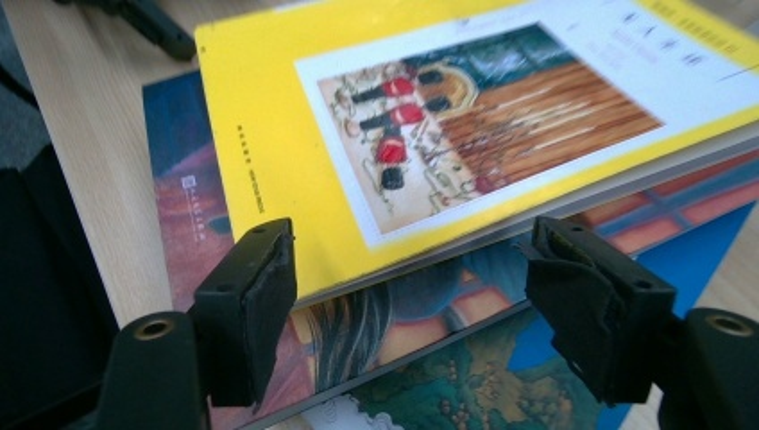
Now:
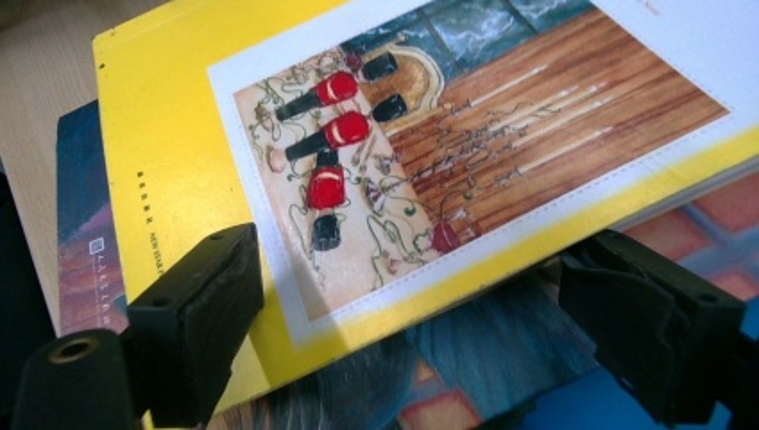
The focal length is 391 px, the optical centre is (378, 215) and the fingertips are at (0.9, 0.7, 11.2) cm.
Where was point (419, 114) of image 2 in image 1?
[460, 109]
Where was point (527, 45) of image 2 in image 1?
[535, 76]
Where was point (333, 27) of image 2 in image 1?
[394, 48]
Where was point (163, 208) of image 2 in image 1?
[260, 153]
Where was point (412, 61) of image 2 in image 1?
[454, 77]
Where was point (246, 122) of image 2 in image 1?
[327, 101]
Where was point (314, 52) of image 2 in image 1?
[380, 62]
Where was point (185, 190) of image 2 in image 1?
[278, 142]
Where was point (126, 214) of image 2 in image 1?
[228, 154]
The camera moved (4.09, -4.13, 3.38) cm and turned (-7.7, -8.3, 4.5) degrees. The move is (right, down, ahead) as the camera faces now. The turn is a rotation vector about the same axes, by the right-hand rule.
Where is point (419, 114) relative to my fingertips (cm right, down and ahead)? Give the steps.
Match in image 1: (460, 109)
Lens distortion: small
With the camera's turn undone = (460, 109) rotated by (7.7, 8.3, -4.5) degrees = (515, 35)
Shift in x = 515 - 419 = 96 px
Pixels from centre = 515 - 378 = 137 px
Depth = (focal length × move right - pixels from centre × move ahead) / shift = (391 × 4.09 - 137 × 3.38) / 96 = (1599.19 - 463.06) / 96 = 1136.13 / 96 = 11.8 cm
Right of the camera = (x - centre x) × depth / focal length = (419 - 378) × 11.8 / 391 = 1.2 cm
Down from the camera = (y - centre y) × depth / focal length = (114 - 215) × 11.8 / 391 = -3.0 cm
Offset = (right, down, depth) - fingertips = (1.2, -3.0, 11.8) - (0.9, 0.7, 11.2) = (0.3, -3.7, 0.6) cm
If I closed now, would that point be between the fingertips? no
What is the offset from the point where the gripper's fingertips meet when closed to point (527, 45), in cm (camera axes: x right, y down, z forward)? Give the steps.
Match in image 1: (535, 76)
Lens distortion: small
With the camera's turn undone = (535, 76) rotated by (7.7, 8.3, -4.5) degrees = (603, -16)
Shift in x = 603 - 527 = 76 px
Pixels from centre = 603 - 378 = 225 px
Depth = (focal length × move right - pixels from centre × move ahead) / shift = (391 × 4.09 - 225 × 3.38) / 76 = (1599.19 - 760.5) / 76 = 838.69 / 76 = 11.0 cm
Right of the camera = (x - centre x) × depth / focal length = (527 - 378) × 11.0 / 391 = 4.2 cm
Down from the camera = (y - centre y) × depth / focal length = (45 - 215) × 11.0 / 391 = -4.8 cm
Offset = (right, down, depth) - fingertips = (4.2, -4.8, 11.0) - (0.9, 0.7, 11.2) = (3.3, -5.5, -0.2) cm
If I closed now, would that point be between the fingertips? no
